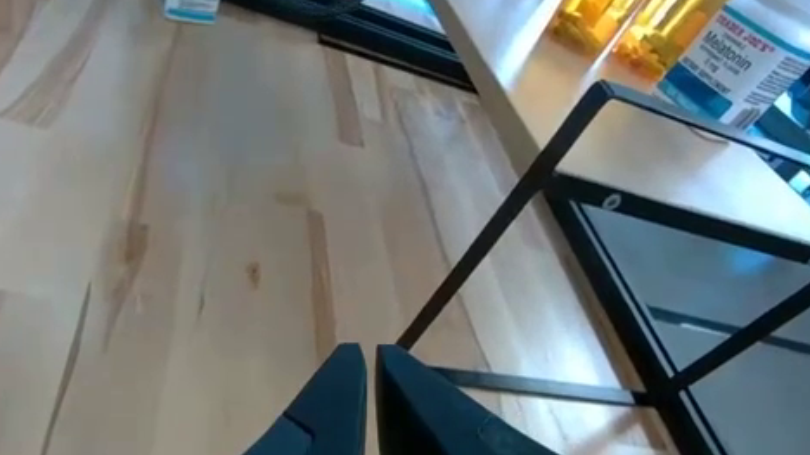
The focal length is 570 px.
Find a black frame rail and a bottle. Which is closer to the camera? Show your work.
Black frame rail: at (570, 192), depth: about 21.8 cm
Bottle: at (755, 49), depth: about 28.8 cm
Comparison: 21.8 < 28.8
Closer: black frame rail
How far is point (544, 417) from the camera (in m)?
0.33
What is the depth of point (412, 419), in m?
0.08
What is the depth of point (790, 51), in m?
0.28
